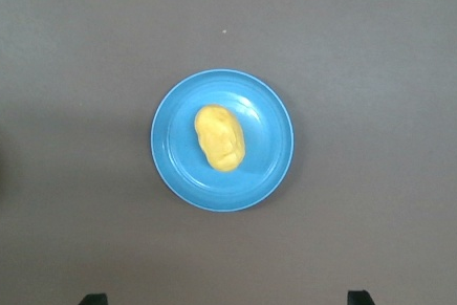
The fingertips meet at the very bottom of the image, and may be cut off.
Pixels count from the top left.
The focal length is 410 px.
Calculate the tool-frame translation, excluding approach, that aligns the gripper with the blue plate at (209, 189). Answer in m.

Left: 0.051 m, down: 0.043 m

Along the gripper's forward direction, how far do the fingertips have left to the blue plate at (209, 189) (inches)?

16.4 in

